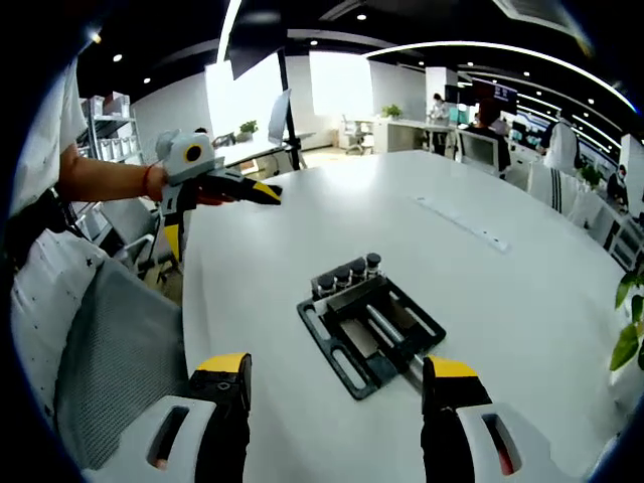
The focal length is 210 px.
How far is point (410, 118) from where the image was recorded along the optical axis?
4689 millimetres

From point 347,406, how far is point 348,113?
5277 millimetres

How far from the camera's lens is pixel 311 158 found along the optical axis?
3.94 meters

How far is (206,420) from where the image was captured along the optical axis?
0.210ft

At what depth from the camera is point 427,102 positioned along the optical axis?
441.0cm

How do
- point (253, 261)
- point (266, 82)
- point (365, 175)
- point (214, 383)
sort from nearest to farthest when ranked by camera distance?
1. point (214, 383)
2. point (253, 261)
3. point (365, 175)
4. point (266, 82)

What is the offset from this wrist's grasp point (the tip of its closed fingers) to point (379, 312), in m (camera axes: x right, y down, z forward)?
(0.050, 0.000, 0.107)

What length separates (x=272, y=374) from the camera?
8.42 inches

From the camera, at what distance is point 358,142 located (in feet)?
13.10

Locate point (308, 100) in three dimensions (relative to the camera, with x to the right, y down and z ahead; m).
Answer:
(-0.508, -3.350, 3.609)

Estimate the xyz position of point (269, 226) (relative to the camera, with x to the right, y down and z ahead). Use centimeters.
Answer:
(-14.3, -7.1, 46.8)

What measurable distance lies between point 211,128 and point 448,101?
169.10 inches

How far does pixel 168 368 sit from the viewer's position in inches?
7.89

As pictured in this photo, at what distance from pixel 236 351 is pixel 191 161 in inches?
9.84

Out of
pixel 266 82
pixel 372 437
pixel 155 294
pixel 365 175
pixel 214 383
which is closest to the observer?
pixel 214 383

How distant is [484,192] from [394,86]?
219.86 inches

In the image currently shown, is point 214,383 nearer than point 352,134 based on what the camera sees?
Yes

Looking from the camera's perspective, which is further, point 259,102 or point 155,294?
point 259,102

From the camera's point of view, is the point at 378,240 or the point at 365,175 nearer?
the point at 378,240

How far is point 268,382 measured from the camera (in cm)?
20.6

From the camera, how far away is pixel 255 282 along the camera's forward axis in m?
0.33

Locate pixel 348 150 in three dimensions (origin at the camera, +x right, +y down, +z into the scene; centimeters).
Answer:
(34.5, -228.2, 411.6)

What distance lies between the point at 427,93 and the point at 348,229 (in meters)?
6.49

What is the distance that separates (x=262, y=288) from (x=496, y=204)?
682 millimetres

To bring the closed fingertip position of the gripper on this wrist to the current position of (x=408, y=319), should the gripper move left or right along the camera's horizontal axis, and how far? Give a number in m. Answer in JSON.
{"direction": "right", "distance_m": 0.083}

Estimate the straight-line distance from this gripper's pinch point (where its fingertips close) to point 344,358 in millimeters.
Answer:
113

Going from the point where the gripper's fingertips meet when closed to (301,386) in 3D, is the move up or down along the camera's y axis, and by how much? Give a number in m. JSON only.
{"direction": "down", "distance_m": 0.079}
